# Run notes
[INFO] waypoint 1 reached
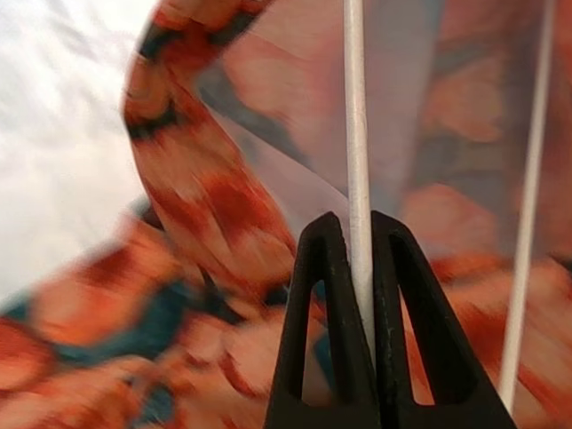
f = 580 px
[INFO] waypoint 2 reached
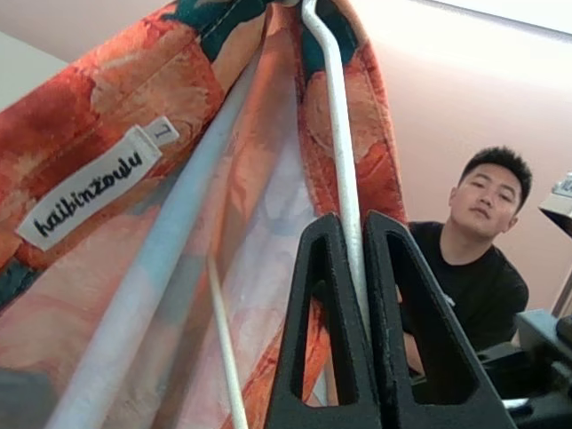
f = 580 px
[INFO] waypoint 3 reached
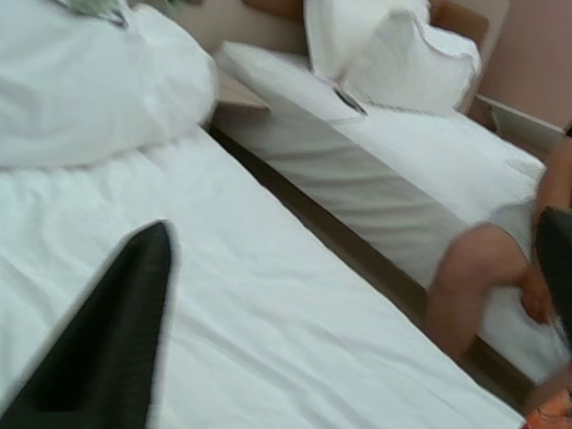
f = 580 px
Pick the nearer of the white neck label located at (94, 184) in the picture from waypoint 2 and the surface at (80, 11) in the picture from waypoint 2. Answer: The white neck label located at (94, 184) in the picture from waypoint 2.
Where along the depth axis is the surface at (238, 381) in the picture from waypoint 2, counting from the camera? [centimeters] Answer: Approx. 18.5 cm.
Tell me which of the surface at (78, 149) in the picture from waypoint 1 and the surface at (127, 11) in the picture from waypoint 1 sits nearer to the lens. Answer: The surface at (78, 149) in the picture from waypoint 1.
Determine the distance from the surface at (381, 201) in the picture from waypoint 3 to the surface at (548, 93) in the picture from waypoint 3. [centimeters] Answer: Approx. 137.2 cm.
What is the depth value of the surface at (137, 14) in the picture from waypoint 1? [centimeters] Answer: Approx. 67.0 cm.
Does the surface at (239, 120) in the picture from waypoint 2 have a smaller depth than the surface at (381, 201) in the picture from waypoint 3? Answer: Yes.
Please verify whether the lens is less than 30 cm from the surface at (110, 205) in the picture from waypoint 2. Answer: Yes.
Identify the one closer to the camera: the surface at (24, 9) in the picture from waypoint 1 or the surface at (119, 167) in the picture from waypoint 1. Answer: The surface at (119, 167) in the picture from waypoint 1.
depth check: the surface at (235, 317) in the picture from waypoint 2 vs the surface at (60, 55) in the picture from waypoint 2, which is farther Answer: The surface at (60, 55) in the picture from waypoint 2.
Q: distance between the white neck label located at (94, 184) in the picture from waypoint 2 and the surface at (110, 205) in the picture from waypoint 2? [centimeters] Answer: Approx. 0.8 cm.
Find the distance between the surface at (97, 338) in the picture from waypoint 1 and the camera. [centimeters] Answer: Approx. 34.9 cm.
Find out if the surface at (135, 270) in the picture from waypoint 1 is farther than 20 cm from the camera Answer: Yes.
